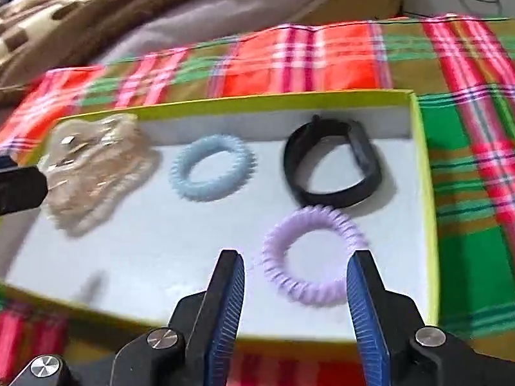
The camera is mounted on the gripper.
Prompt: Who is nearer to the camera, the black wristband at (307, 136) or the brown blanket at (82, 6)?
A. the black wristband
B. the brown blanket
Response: A

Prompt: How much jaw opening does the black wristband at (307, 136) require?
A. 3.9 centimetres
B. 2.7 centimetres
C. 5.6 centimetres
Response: C

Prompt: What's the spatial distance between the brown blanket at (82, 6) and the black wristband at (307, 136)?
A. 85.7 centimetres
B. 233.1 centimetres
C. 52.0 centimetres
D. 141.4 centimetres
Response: C

